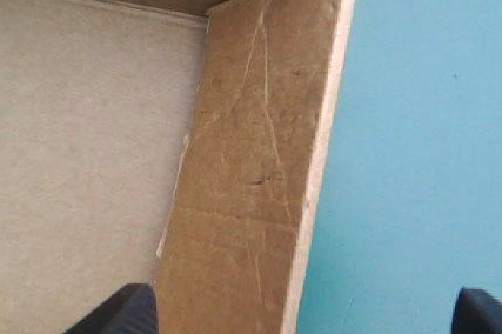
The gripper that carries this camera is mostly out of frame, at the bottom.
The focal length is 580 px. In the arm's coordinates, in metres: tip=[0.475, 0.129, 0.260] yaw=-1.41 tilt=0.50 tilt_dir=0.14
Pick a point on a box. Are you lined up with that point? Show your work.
Box: at (118, 66)
Where the gripper would land: (295, 285)
Offset right in the picture ≈ -0.088 m
Offset up in the picture ≈ 0.105 m
Picture right, in the arm's axes = (cos(yaw), sin(yaw)) = (cos(-1.41), sin(-1.41)) = (0.160, -0.987)
Picture up, in the arm's axes = (-sin(yaw), cos(yaw)) = (0.987, 0.160)
Move = offset right · picture right + offset up · picture up = -0.088 · (0.160, -0.987) + 0.105 · (0.987, 0.160) = (0.090, 0.104) m
New position = tip + move = (0.475, 0.129) + (0.090, 0.104) = (0.565, 0.233) m
Distance to move = √(0.090² + 0.104²) = 0.138 m
Lined up (within 0.02 m)? 0.138 ≥ 0.02, so no
